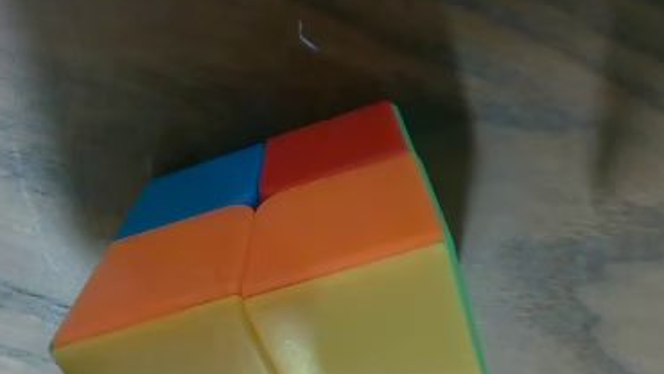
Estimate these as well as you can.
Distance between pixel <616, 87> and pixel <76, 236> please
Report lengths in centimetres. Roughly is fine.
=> 11 centimetres.
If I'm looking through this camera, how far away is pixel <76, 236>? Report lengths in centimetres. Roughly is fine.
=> 12 centimetres.
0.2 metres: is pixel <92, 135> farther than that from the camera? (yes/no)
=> No.
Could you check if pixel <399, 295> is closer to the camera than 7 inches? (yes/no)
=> Yes.
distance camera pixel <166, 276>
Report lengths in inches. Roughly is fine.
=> 3 inches.
